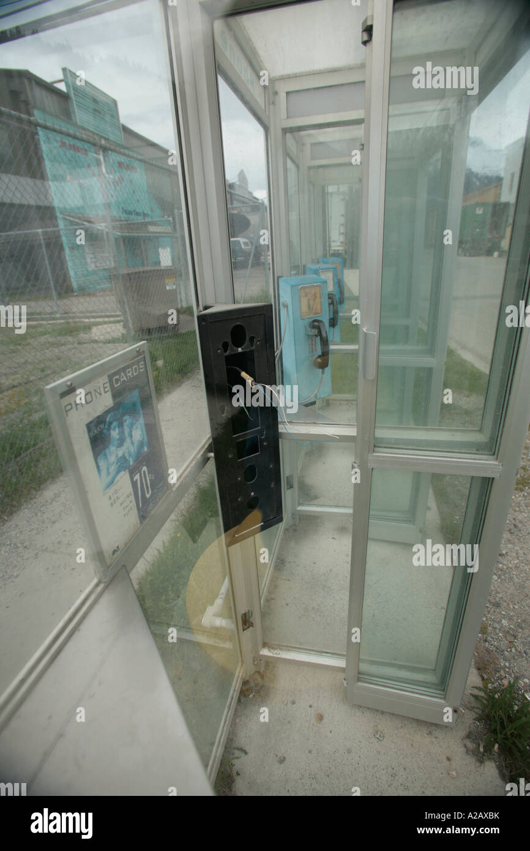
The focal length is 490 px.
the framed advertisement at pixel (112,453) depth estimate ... 109.8 cm
